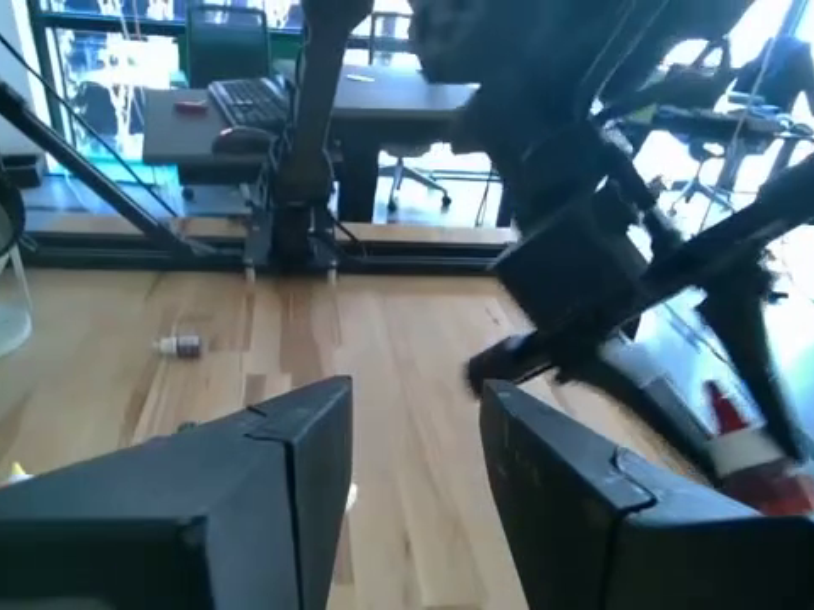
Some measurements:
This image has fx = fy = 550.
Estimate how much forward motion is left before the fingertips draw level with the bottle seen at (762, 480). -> 8 centimeters.
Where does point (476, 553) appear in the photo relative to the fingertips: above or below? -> Below.
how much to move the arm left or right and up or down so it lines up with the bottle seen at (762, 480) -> Right: 14 centimeters, down: 9 centimeters.
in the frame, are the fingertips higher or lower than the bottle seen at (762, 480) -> Higher.
